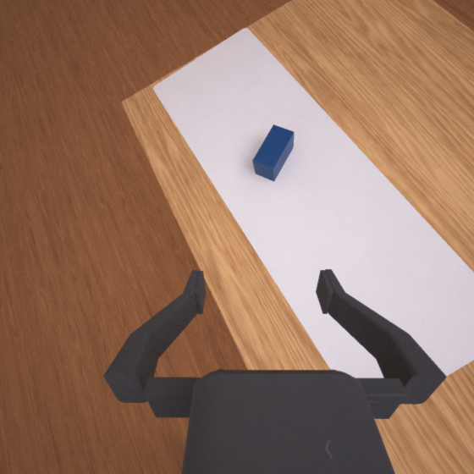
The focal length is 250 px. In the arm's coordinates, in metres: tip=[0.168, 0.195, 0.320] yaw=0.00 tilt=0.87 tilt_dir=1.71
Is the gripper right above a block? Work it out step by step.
Block: pixel (273, 152)
Spot straight below the gripper: (275, 294)
Offset right in the picture: about 0.006 m
Offset up in the picture: about 0.197 m
Picture right, in the arm's axes = (cos(yaw), sin(yaw)) = (cos(0.00), sin(0.00)) = (1.000, 0.000)
Picture up, in the arm's axes = (-sin(yaw), cos(yaw)) = (0.000, 1.000)
Move = offset right * picture right + offset up * picture up = 0.006 * (1.000, 0.000) + 0.197 * (0.000, 1.000) = (0.006, 0.197) m
Goal = tip + move = (0.168, 0.195) + (0.006, 0.197) = (0.174, 0.392) m
Distance to move = sqrt(0.006^2 + 0.197^2) = 0.197 m
Lined up (within 0.02 m)? 0.197 >= 0.02, so no
